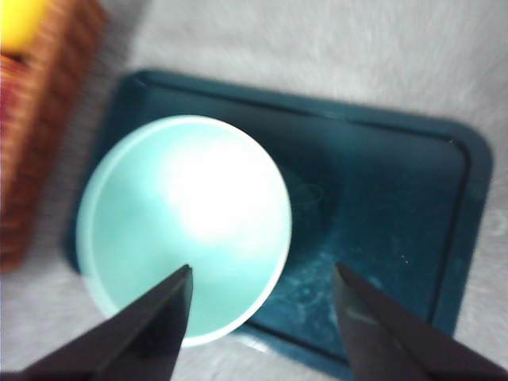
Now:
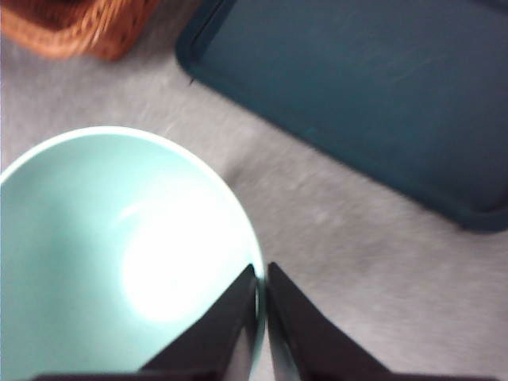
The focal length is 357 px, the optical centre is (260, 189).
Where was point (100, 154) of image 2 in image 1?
out of view
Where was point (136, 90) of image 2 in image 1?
[41, 298]
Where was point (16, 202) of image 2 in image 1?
out of view
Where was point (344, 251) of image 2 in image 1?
out of view
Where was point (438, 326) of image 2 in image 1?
out of view
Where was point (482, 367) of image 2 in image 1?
out of view
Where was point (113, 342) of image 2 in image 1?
out of view
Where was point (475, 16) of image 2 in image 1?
[342, 143]
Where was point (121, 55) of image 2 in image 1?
[20, 265]
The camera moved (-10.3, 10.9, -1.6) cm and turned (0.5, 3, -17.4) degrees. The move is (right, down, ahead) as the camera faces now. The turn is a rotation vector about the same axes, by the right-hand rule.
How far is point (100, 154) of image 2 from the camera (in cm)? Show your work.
Same point in image 1: out of view, so can't triangulate
Estimated depth ≈ 14.4 cm
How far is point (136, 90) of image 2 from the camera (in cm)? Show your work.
Same point in image 1: (41, 298)
Lens distortion: small
With the camera's turn undone = (41, 298) rotated by (-0.5, -3, 17.4) degrees = (-10, 229)
Disparity in x = -10 - 136 = -146 px
Pixels from centre = -10 - 260 = -270 px
Depth = (focal length × move right - pixels from centre × move ahead) / disparity = (357 × (-10.3) - (-270) × (-1.6)) / (-146) = (-3677.1 - 432) / (-146) = -4109.1 / (-146) = 28.1 cm
